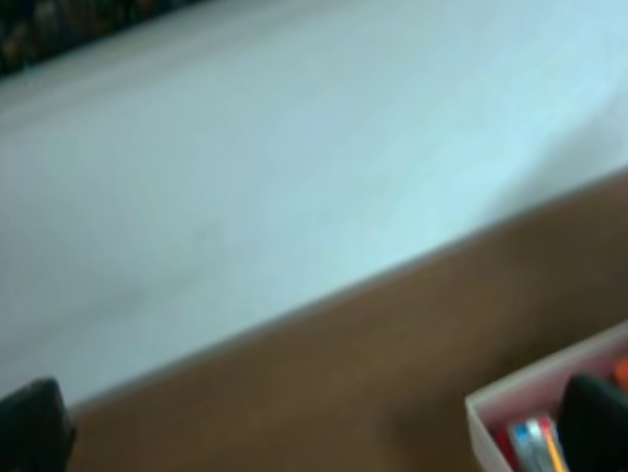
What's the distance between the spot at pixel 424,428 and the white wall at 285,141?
33.3 centimeters
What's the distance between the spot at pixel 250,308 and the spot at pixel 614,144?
54.2 centimeters
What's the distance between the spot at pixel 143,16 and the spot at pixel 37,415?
46.1 centimeters
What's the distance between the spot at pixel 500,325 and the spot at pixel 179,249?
38.1 centimeters
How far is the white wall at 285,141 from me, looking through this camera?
55.6 centimeters
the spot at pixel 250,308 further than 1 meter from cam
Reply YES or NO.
NO
